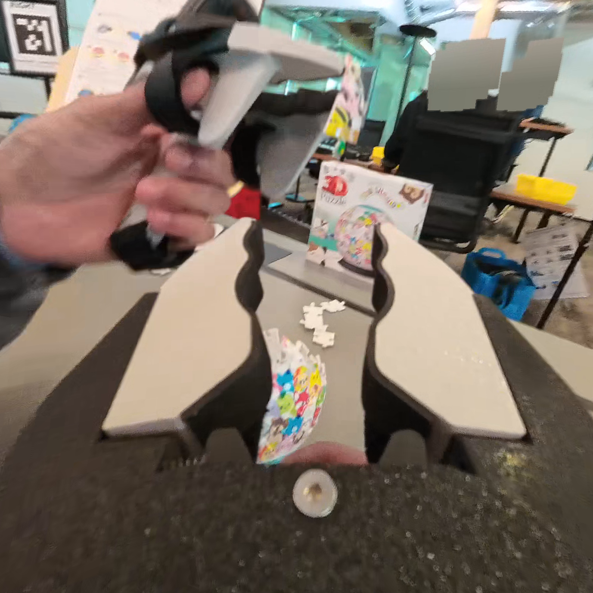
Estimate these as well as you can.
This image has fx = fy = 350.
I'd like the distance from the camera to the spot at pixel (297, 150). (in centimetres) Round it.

about 19 cm

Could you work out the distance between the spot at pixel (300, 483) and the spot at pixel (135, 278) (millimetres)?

about 545 mm

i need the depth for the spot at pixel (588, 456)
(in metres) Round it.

about 0.06 m

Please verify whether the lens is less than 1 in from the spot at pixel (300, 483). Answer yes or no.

no

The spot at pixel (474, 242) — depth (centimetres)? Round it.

about 166 cm

